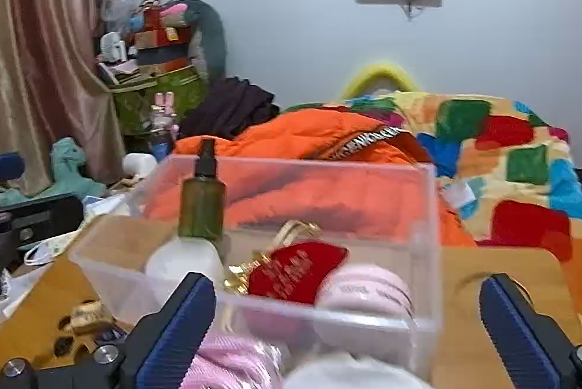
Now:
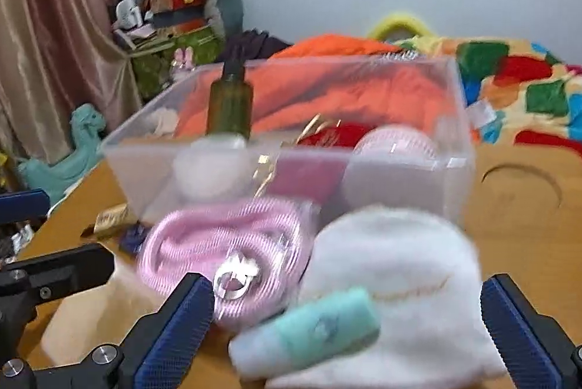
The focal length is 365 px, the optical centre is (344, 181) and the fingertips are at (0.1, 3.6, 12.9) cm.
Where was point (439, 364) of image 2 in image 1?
out of view
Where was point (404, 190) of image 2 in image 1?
[373, 337]
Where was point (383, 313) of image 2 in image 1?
out of view
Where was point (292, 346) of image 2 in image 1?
out of view
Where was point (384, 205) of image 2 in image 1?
[352, 354]
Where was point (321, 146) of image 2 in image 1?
[290, 286]
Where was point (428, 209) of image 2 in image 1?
[395, 360]
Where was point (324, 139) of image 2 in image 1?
[294, 260]
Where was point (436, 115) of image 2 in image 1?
[411, 218]
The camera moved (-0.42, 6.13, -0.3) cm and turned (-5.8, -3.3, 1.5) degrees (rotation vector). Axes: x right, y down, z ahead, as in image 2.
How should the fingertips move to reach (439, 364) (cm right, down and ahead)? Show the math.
Same point in image 1: out of view, so can't triangulate
Depth by eye: about 13.6 cm
Right of the camera: about 4.0 cm
Down from the camera: about 7.7 cm
From the fingertips = (right, down, depth) - fingertips = (4.0, 7.7, 13.6) - (0.1, 3.6, 12.9) = (3.9, 4.1, 0.7) cm
If I closed now, would that point be between the fingertips? no
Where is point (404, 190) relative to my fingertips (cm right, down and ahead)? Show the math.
Same point in image 1: (373, 337)
Lens distortion: too large to triangulate
Depth by eye: about 19.0 cm
Right of the camera = (x - centre x) * depth / focal length = (404 - 344) * 19.0 / 365 = 3.1 cm
Down from the camera = (y - centre y) * depth / focal length = (190 - 181) * 19.0 / 365 = 0.5 cm
From the fingertips = (right, down, depth) - fingertips = (3.1, 0.5, 19.0) - (0.1, 3.6, 12.9) = (3.0, -3.1, 6.1) cm
If I closed now, would that point be between the fingertips? no
